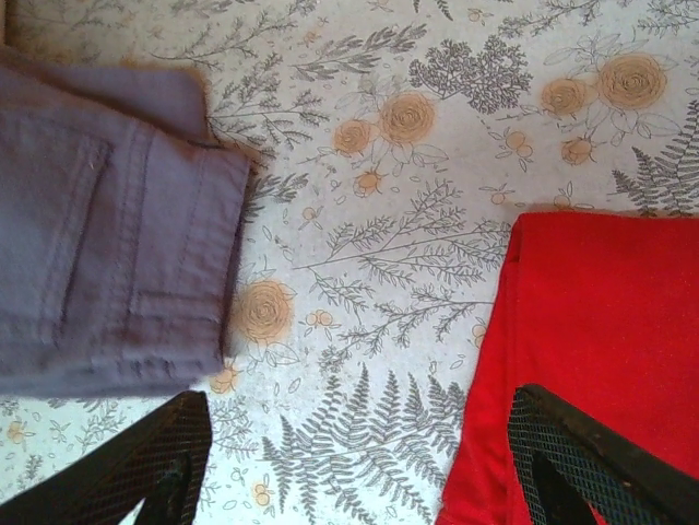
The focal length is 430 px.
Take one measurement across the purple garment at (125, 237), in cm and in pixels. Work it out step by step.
Actual span ≈ 24.8 cm
Edge pixels: (125, 68), (125, 395)
Span in pixels = 395 - 68 = 327 px
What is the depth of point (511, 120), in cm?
28.6
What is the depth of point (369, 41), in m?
0.325
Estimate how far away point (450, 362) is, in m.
0.267
